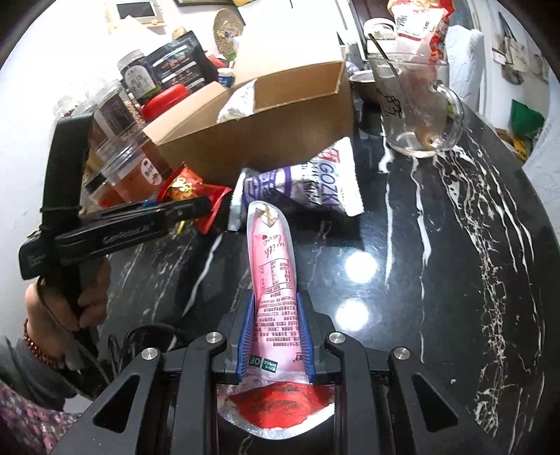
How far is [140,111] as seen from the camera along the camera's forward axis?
292 millimetres

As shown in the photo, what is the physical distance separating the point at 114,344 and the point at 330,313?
22.8 cm

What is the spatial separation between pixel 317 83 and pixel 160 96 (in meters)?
0.287

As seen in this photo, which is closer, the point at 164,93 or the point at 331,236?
the point at 331,236

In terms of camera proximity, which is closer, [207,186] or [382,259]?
[382,259]

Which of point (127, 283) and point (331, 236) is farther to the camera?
point (127, 283)

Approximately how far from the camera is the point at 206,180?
0.269m

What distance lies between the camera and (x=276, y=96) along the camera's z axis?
1.163 ft

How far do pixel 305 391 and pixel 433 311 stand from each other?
9.1 centimetres

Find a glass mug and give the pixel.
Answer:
[417,105]

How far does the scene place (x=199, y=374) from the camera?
0.185 ft

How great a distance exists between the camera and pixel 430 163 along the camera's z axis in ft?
0.576

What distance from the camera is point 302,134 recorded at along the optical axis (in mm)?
175

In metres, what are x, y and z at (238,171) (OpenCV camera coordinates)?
(-0.043, -0.077, 0.237)

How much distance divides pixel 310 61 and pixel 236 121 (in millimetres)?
251

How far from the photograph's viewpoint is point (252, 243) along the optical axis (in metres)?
0.140

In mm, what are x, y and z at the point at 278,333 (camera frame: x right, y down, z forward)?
(1, 47, 100)

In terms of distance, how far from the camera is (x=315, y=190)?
0.153 m

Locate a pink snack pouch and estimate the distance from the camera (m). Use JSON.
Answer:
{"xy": [271, 266], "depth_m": 0.125}
